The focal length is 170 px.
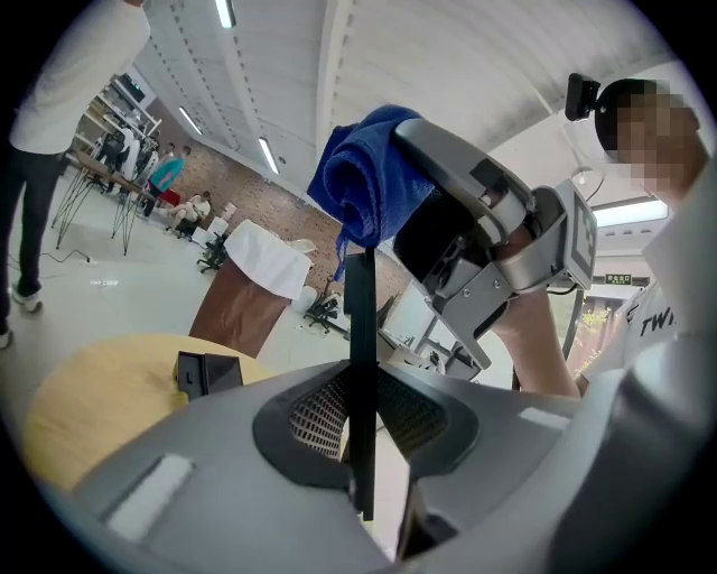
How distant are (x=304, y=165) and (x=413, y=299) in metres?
4.176

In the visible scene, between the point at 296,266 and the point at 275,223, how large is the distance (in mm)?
3868

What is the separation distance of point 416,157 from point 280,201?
486.1cm

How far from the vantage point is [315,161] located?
296.2cm

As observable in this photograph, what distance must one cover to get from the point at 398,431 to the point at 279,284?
0.831 metres

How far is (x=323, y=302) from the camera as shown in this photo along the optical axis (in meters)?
3.583

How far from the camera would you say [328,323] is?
3.723 m

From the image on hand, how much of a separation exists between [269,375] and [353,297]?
52.8 cm

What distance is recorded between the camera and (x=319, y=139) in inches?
82.83

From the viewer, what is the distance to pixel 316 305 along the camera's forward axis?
11.993ft

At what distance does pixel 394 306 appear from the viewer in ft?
15.006

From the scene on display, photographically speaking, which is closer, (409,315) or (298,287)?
(298,287)

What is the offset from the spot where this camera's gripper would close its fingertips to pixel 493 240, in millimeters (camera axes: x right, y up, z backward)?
(98, 86, -2)

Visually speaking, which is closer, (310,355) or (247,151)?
(310,355)

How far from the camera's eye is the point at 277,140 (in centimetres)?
272.6

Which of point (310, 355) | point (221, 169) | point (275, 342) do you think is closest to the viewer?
point (275, 342)

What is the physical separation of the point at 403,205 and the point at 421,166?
0.037 meters

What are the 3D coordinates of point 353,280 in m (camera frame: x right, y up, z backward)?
(-0.004, 0.000, -0.103)

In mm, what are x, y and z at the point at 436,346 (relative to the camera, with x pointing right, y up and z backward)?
(1492, -1300, -3036)

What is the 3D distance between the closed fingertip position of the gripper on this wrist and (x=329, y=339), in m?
3.426

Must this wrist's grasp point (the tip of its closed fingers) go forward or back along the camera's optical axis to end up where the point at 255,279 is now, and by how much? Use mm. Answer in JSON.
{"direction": "forward", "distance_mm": 611}

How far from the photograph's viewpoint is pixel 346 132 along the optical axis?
117mm

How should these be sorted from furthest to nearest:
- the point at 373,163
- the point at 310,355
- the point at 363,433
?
the point at 310,355 → the point at 373,163 → the point at 363,433

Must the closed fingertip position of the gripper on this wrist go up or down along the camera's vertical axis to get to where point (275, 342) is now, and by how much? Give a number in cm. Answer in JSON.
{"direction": "down", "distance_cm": 77.4}

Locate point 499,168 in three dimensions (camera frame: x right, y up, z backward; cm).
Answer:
(10.2, 8.3, -8.9)

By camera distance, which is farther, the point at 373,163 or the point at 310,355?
the point at 310,355

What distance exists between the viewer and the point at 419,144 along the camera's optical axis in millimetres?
103
